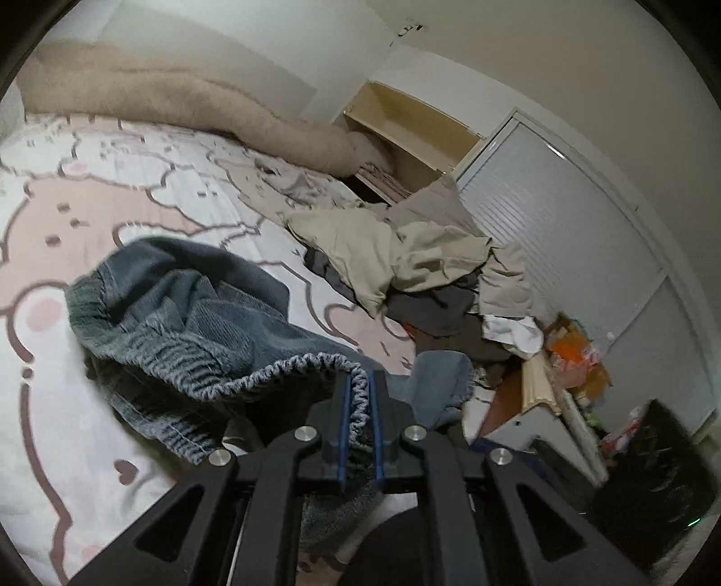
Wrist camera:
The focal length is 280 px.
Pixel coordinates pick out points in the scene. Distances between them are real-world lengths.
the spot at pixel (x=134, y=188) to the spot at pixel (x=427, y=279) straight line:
65.2 cm
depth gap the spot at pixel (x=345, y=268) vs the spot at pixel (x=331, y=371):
44.1 cm
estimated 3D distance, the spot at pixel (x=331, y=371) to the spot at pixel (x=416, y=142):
164.0 cm
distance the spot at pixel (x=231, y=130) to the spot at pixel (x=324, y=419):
106.0 cm
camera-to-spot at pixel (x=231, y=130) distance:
77.2 cm
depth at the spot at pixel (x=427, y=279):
62.9 cm
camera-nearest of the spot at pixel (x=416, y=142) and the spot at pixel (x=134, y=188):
the spot at pixel (x=134, y=188)
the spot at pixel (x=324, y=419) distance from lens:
9.2 cm
